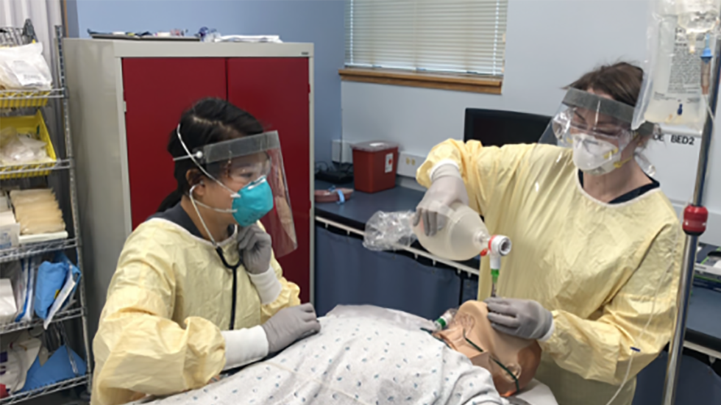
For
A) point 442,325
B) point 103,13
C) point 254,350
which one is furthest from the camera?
point 103,13

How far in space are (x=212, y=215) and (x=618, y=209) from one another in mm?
1065

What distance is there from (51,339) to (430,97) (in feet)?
7.52

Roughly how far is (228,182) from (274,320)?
0.36 m

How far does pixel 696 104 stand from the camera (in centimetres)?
103

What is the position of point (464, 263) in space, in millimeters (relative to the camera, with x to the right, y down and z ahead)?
(430, 252, 2455)

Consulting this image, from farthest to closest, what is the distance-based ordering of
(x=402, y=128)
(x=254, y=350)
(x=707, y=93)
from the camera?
(x=402, y=128) > (x=254, y=350) > (x=707, y=93)

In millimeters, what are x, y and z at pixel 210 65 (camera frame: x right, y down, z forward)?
(-654, -601, 2592)

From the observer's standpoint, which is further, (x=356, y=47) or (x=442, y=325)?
(x=356, y=47)

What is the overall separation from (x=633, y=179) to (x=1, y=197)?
7.80 ft

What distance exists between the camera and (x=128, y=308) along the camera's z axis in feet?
4.07

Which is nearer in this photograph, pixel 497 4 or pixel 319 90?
pixel 497 4

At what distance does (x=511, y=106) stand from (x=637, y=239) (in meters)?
1.53

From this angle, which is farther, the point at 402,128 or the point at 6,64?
the point at 402,128

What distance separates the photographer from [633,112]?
1384mm

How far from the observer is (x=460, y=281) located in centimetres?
253

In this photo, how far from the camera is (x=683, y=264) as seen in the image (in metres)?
1.09

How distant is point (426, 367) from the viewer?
1.33 meters

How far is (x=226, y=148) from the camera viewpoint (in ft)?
4.78

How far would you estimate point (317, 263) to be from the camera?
3.26 metres

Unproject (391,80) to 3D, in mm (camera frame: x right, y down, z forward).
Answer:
(183, -716, 3480)

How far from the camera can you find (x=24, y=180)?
2.67m

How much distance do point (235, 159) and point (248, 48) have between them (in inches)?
53.7
